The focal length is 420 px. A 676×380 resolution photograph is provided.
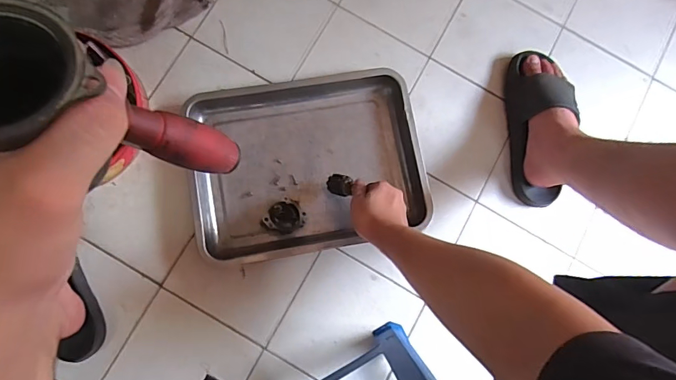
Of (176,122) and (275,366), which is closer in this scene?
(176,122)

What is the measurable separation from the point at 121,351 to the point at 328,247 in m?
0.373

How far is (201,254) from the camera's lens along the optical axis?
69.8 centimetres

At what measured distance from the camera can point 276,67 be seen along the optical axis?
759mm

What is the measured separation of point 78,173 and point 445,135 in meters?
0.698

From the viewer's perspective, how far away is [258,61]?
0.757 metres

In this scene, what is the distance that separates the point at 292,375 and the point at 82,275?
0.370 metres

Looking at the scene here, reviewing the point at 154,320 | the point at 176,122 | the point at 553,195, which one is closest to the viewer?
the point at 176,122

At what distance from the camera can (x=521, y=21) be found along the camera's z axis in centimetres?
82.5

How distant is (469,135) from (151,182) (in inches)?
22.15

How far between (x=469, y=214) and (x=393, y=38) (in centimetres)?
34.9

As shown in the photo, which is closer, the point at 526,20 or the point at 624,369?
the point at 624,369

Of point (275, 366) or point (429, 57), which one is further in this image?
point (429, 57)

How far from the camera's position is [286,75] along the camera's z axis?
0.758 meters

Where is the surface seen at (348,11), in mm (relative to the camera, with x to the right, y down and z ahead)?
(18, -339, 789)

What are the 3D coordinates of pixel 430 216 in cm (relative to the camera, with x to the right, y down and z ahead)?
(15.2, 4.3, 72.1)

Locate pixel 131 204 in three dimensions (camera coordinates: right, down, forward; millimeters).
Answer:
(-342, 24, 680)

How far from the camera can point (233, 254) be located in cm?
70.4

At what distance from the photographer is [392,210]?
0.572 metres

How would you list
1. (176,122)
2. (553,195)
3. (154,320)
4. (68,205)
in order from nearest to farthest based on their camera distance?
(68,205)
(176,122)
(154,320)
(553,195)

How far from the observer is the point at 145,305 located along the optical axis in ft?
2.238

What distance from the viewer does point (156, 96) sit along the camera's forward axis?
721mm

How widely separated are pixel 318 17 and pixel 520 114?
1.341 ft
